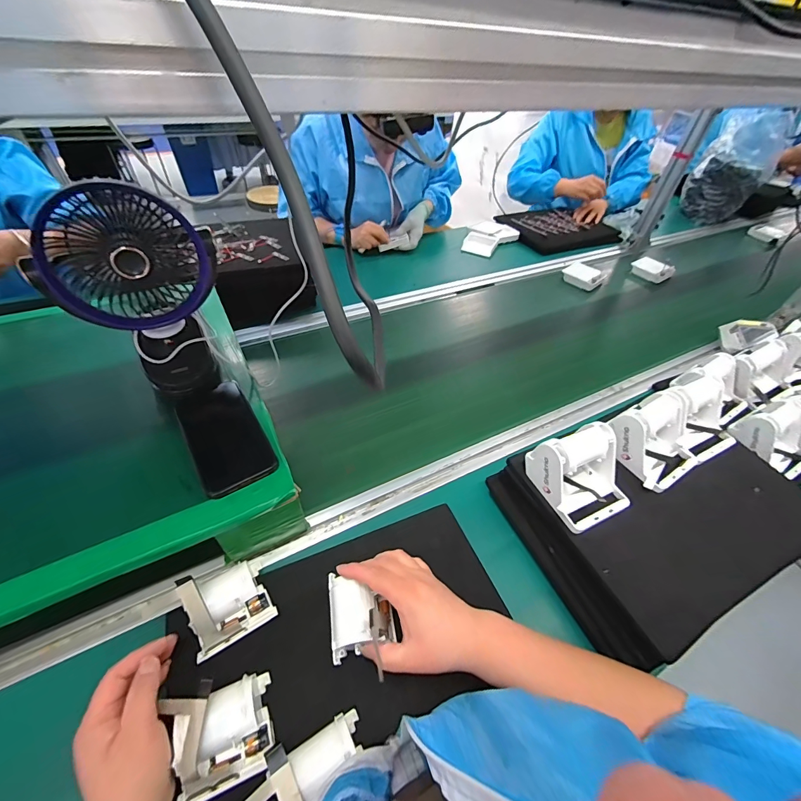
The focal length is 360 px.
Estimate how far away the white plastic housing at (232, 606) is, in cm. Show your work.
Endpoints: (188, 626), (272, 601)
Actual span ≈ 9.1 cm
Span in pixels = √((272 - 188)² + (626 - 601)²) = 88 px
Distance from the camera = focal length × actual span / span in pixels = 360 × 9.1 / 88 = 37.2 cm
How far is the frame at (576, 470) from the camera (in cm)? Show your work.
Endpoints: (553, 438), (598, 523)
Actual span ≈ 11.8 cm
Span in pixels = √((598 - 553)² + (523 - 438)²) = 96 px
Distance from the camera = focal length × actual span / span in pixels = 360 × 11.8 / 96 = 44.2 cm
